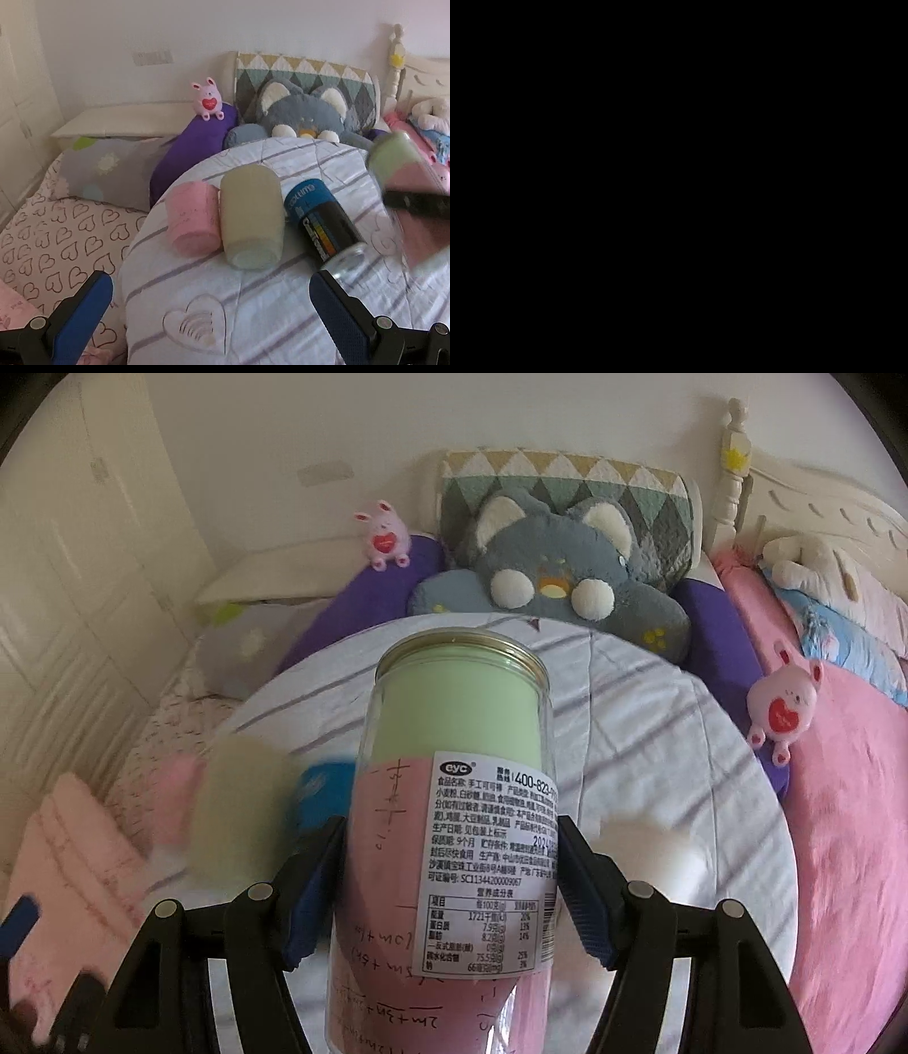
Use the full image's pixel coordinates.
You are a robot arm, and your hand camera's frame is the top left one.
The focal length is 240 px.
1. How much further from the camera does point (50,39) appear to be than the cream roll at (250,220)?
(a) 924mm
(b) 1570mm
(a) 924mm
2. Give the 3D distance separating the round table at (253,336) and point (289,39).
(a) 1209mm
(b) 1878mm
(a) 1209mm
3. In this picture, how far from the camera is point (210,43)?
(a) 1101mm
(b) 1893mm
(a) 1101mm
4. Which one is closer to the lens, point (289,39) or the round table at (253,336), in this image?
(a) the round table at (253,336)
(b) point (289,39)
(a) the round table at (253,336)
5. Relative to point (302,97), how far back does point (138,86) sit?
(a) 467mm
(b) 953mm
(a) 467mm
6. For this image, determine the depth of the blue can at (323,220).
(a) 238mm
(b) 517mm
(a) 238mm
